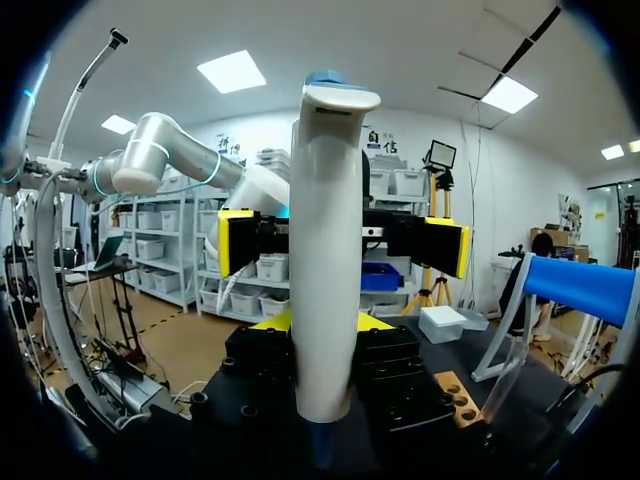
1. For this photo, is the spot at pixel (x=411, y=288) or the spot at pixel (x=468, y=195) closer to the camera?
The spot at pixel (x=411, y=288)
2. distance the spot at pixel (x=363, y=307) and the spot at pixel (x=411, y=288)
Approx. 0.51 m
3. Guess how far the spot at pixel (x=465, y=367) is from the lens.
Approx. 0.32 m
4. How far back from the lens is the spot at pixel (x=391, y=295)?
Approx. 2.16 m
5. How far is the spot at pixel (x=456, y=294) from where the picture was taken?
Approx. 2.19 m
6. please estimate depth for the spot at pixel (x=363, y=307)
Approx. 1.97 m
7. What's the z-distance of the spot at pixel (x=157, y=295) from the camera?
Approx. 2.09 m
